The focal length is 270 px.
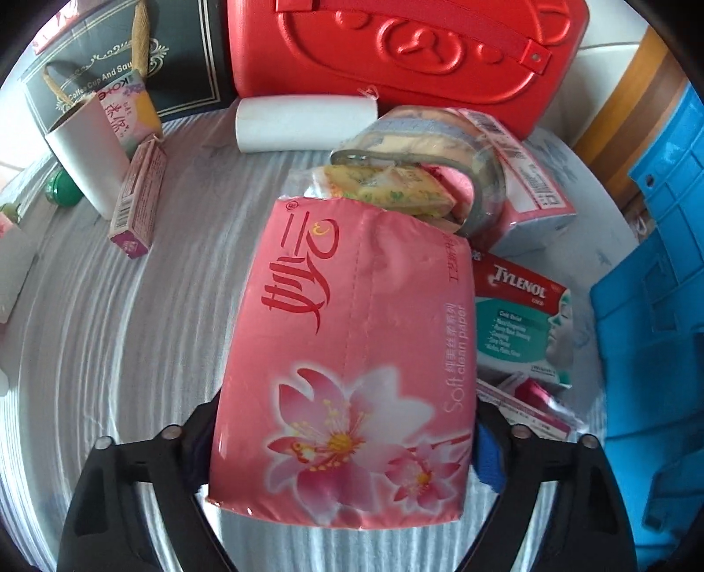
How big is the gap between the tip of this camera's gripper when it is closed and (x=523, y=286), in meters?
0.12

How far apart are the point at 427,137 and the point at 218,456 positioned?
0.488 feet

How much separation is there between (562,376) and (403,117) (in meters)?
0.18

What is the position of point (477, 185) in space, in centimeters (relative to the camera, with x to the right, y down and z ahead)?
(5.5, -4.9, 9.8)

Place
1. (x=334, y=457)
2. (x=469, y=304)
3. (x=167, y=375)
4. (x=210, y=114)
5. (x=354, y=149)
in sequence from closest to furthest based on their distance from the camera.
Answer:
(x=334, y=457) < (x=469, y=304) < (x=167, y=375) < (x=354, y=149) < (x=210, y=114)

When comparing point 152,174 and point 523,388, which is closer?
point 523,388

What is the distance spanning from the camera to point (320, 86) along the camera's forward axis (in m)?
0.16

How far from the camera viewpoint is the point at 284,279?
0.276 ft

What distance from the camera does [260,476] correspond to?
63 millimetres

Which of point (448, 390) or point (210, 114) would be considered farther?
point (210, 114)

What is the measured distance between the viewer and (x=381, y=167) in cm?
14.1

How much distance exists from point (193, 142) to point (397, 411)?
25.4 cm

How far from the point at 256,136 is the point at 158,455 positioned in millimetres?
191

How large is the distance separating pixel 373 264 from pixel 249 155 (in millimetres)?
158

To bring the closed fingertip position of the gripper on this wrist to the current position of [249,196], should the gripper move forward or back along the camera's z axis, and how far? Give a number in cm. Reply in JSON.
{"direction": "forward", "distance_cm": 3.4}

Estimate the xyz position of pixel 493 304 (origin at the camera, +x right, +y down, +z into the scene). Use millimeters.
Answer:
(80, 2, 133)

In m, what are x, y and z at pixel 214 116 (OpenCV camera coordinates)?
(-0.133, -0.184, 0.201)

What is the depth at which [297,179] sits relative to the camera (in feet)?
0.57

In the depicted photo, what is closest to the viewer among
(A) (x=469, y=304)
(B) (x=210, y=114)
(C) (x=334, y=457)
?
(C) (x=334, y=457)

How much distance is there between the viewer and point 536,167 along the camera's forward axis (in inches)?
5.54

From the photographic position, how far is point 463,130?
0.10m

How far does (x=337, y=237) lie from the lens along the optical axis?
91 mm

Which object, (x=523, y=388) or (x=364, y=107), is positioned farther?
(x=364, y=107)

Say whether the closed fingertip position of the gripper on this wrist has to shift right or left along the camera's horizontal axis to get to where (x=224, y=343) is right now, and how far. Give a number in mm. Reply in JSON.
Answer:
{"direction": "left", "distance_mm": 64}

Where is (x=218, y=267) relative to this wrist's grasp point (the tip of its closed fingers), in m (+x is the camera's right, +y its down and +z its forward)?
(-0.075, -0.055, 0.013)

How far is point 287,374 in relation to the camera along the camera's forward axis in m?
0.07

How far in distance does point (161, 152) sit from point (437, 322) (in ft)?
0.78
